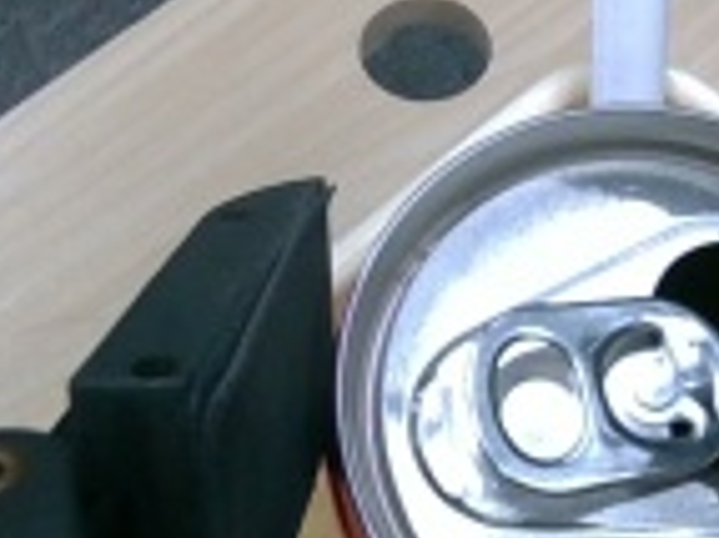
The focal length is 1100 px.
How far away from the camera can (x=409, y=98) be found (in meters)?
0.424

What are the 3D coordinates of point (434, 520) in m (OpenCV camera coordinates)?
(0.006, 0.020, 0.088)

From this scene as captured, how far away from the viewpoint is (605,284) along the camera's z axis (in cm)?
9.2

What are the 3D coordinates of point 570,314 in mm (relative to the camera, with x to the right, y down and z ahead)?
(17, 4, 88)

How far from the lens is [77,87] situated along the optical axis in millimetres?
412

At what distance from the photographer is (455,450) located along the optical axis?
0.292 feet

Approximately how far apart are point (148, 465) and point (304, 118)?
0.333m

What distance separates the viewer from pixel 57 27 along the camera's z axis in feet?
4.027

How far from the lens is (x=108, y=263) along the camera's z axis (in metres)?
0.381

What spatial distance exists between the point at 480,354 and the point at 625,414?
0.042 ft

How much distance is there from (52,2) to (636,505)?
1.248 m

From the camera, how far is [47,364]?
367 mm

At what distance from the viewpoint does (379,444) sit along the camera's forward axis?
0.296ft

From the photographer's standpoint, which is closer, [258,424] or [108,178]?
[258,424]

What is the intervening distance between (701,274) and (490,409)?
0.080 feet

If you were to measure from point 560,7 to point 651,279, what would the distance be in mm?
342

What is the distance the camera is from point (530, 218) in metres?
0.095

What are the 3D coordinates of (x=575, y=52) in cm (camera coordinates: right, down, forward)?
(8.2, -8.2, 40.5)

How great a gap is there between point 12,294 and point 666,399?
1.057 ft

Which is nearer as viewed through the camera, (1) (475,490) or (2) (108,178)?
(1) (475,490)
